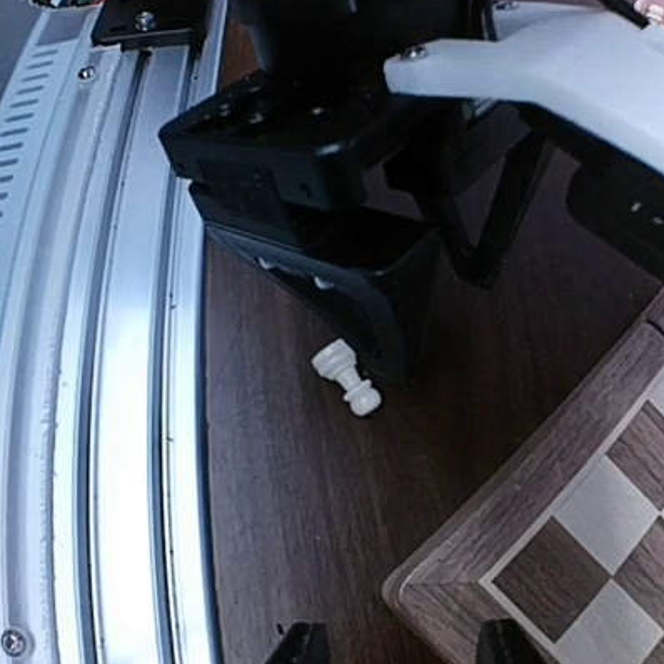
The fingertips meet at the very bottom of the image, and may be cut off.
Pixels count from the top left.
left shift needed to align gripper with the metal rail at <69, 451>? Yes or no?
yes
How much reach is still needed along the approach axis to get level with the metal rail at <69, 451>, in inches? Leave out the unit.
3.5
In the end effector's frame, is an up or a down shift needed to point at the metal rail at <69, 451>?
down
